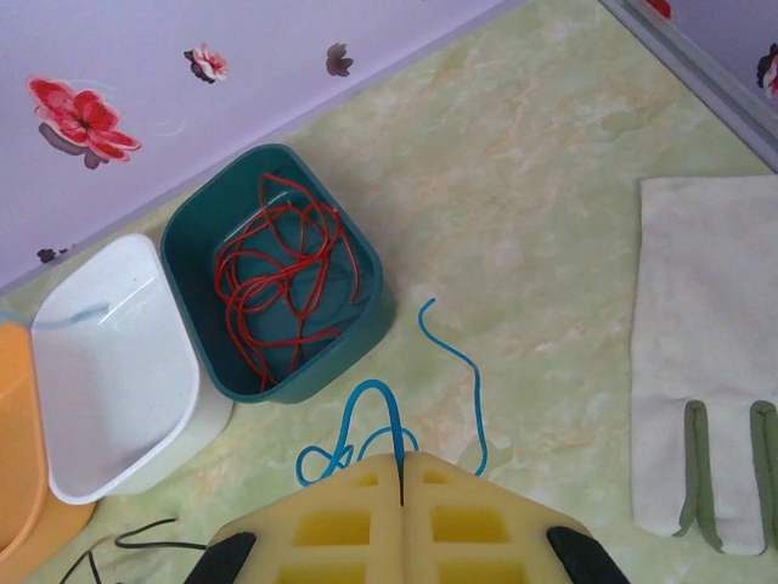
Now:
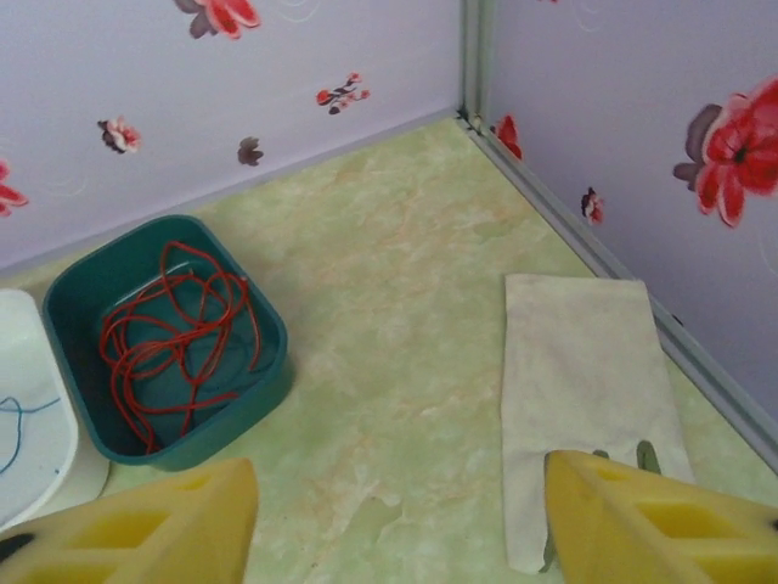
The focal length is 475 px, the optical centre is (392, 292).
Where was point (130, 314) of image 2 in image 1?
[239, 249]
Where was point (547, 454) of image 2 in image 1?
[690, 402]
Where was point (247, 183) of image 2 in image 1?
[339, 97]
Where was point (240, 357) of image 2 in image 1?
[341, 289]
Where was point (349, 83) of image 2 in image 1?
out of view
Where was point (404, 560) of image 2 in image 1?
hidden
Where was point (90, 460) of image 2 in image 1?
[214, 393]
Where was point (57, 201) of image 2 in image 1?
[165, 141]
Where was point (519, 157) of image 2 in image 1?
[668, 16]
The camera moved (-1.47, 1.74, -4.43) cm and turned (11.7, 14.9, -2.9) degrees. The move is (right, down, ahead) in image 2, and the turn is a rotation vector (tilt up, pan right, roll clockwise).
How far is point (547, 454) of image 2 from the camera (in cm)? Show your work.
Match in image 1: (690, 402)
Lens distortion: small
With the camera's turn undone = (690, 402) rotated by (-11.7, -14.9, 2.9) degrees = (545, 503)
Disparity in y = 503 - 454 = 49 px
Pixels from centre = 503 - 292 = 211 px
Depth = (focal length × move down - pixels from centre × move ahead) / disparity = (475 × 1.74 - 211 × (-4.43)) / 49 = (826.5 - (-934.73)) / 49 = 1761.23 / 49 = 35.9 cm
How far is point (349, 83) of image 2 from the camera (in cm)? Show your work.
Match in image 1: out of view, so can't triangulate
Depth by eye ≈ 59.4 cm
